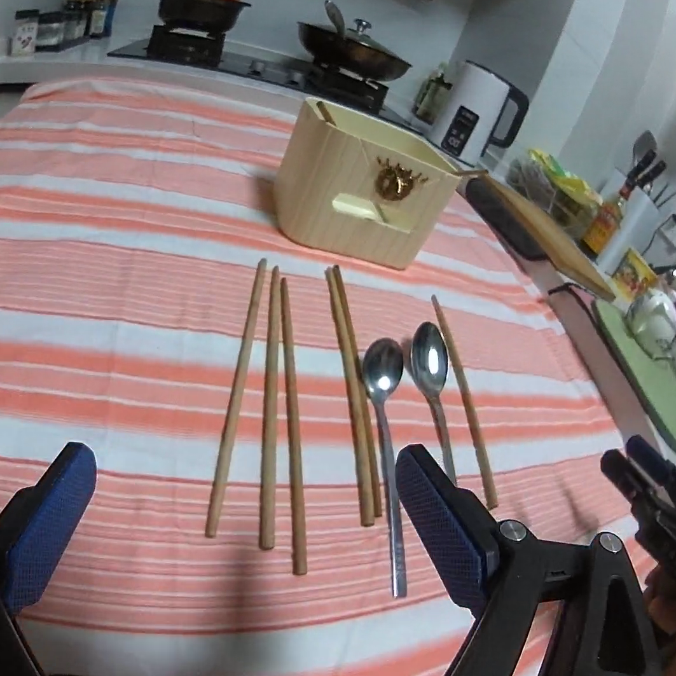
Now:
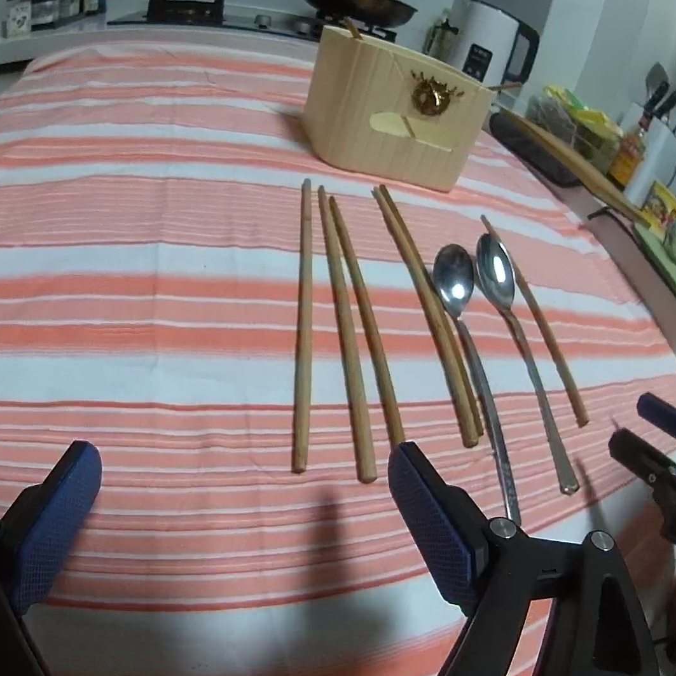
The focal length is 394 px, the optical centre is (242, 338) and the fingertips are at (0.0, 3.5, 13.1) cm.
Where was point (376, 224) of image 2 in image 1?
[322, 309]
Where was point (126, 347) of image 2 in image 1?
[81, 418]
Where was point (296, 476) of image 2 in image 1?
[208, 539]
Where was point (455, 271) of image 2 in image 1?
[382, 365]
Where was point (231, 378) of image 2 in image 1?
[164, 453]
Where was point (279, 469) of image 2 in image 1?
[195, 532]
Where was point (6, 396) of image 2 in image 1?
out of view
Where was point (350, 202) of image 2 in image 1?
[301, 284]
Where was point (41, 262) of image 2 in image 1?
[16, 327]
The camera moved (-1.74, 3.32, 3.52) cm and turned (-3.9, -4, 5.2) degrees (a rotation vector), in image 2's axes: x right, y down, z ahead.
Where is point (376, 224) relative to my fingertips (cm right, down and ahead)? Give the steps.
In image 1: (322, 309)
Lens distortion: too large to triangulate
Estimated depth ~ 27.6 cm
Right of the camera ~ 10.1 cm
Down from the camera ~ -8.6 cm
From the fingertips = (right, down, depth) - fingertips = (10.1, -8.6, 27.6) - (0.0, 3.5, 13.1) = (10.1, -12.1, 14.5) cm
Between the fingers? no
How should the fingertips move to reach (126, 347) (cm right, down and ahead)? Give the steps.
In image 1: (81, 418)
Lens distortion: too large to triangulate
Estimated depth ~ 17.3 cm
Right of the camera ~ -5.3 cm
Down from the camera ~ 0.4 cm
From the fingertips = (right, down, depth) - fingertips = (-5.3, 0.4, 17.3) - (0.0, 3.5, 13.1) = (-5.3, -3.1, 4.2) cm
Between the fingers? no
